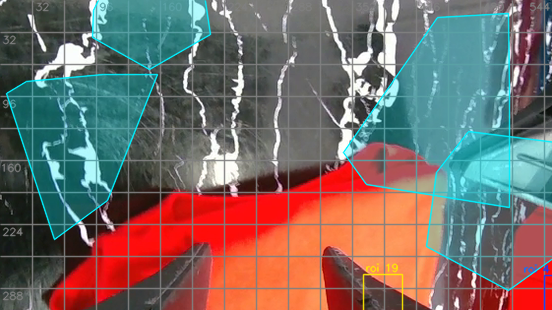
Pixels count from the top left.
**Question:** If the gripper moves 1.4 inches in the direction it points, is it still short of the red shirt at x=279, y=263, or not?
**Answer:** No.

